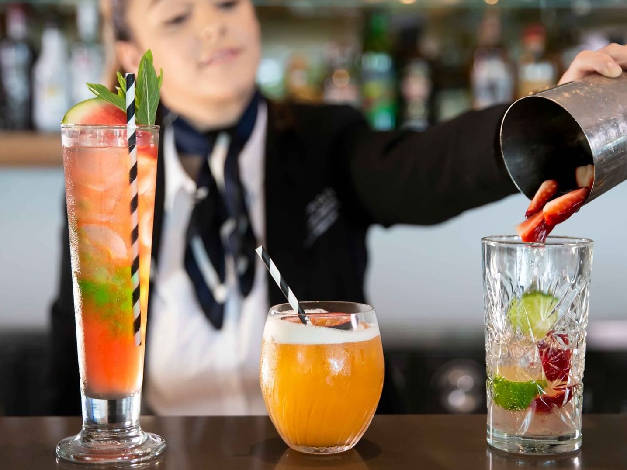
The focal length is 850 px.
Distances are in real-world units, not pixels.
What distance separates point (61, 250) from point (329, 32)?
0.99 metres

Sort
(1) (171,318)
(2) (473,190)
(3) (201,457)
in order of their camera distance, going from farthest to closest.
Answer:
(1) (171,318) > (2) (473,190) > (3) (201,457)

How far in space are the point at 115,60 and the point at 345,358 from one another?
4.11ft

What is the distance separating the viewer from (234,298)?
5.59 feet

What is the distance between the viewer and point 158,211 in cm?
171

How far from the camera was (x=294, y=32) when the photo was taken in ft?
7.61

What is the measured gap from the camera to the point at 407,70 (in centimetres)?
229

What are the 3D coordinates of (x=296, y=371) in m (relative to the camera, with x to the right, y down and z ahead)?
(-0.01, 0.12, 0.75)

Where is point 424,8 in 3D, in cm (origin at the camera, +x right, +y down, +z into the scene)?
(29, -59, 223)

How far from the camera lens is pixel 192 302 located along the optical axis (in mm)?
1691

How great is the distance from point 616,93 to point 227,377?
1046 millimetres

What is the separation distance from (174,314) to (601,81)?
1.07 metres

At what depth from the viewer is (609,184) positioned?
31.8 inches

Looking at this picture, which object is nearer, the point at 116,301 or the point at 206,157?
the point at 116,301

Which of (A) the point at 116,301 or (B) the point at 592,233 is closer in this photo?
(A) the point at 116,301

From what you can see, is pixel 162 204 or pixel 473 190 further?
pixel 162 204

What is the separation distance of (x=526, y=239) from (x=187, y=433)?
14.2 inches

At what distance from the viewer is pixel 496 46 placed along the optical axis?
2270mm

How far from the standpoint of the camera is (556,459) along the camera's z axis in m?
0.71

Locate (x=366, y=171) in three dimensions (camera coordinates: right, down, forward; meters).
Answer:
(0.10, -0.12, 1.64)

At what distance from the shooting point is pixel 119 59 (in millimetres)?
1803

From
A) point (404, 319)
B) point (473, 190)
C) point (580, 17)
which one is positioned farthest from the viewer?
point (404, 319)

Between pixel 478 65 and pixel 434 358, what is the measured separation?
79 cm
